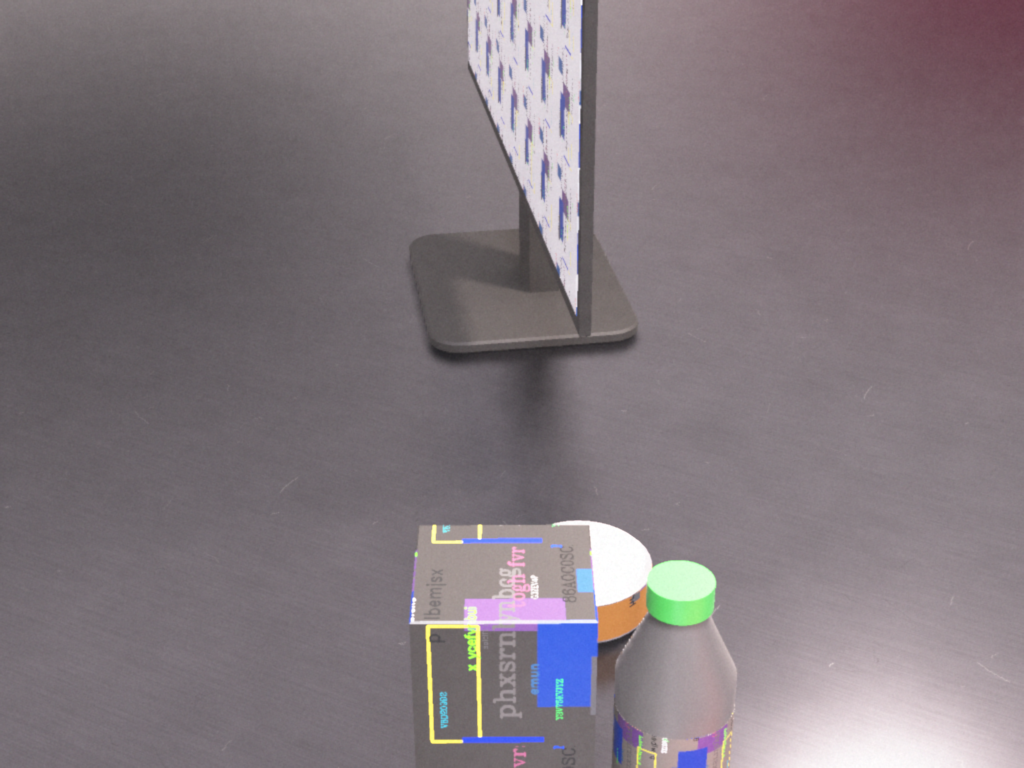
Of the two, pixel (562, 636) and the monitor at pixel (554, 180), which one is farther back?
the monitor at pixel (554, 180)
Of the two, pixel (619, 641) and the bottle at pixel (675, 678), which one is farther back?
pixel (619, 641)
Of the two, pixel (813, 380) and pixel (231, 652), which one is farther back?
pixel (813, 380)
